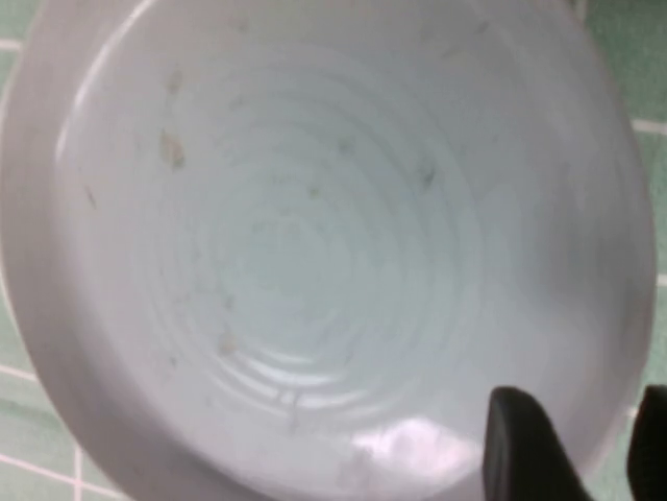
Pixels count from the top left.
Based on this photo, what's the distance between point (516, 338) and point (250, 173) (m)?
0.100 m
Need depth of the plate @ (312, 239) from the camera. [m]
0.208 m
